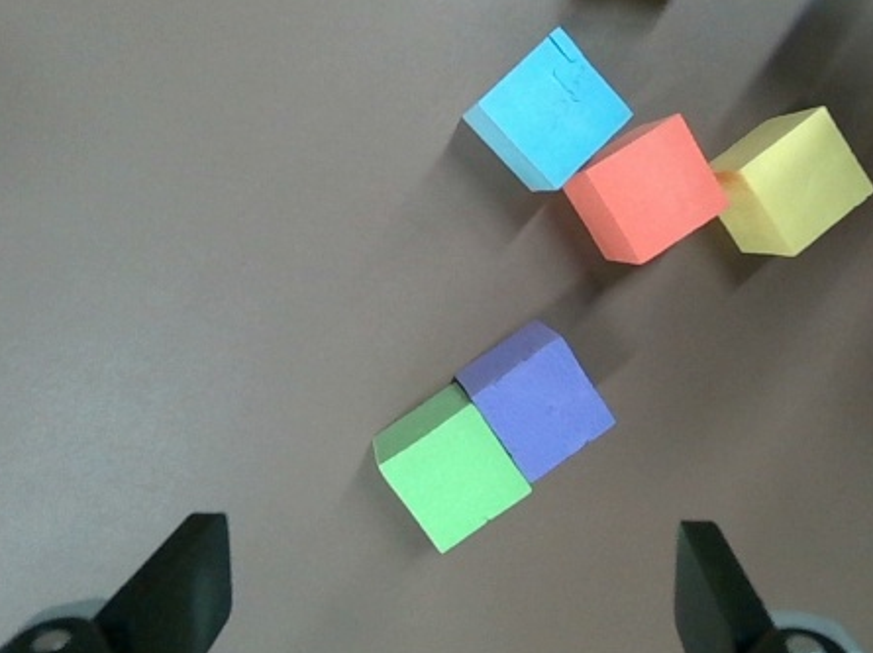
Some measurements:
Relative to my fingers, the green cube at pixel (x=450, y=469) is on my left.
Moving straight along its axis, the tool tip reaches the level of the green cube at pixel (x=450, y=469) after 23.2 centimetres.
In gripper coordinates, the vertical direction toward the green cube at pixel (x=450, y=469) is down.
